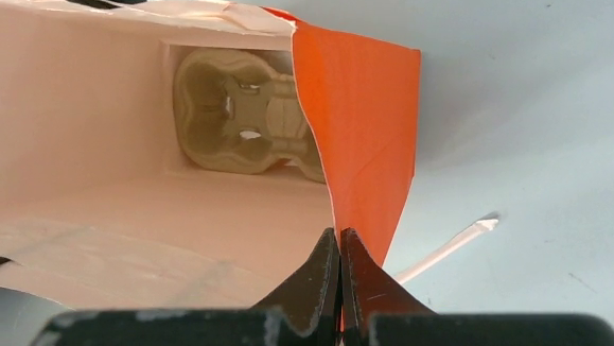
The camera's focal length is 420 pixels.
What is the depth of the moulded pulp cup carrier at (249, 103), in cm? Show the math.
Real size ≈ 11.6 cm
Edges: (247, 174), (251, 51)
Size in pixels = √((251 - 247)² + (174 - 51)²) = 123 px
Depth = focal length · real size / size in pixels = 420 · 11.6 / 123 = 39.6 cm
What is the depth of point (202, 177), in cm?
38.8
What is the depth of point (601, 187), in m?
0.369
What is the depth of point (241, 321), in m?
0.034
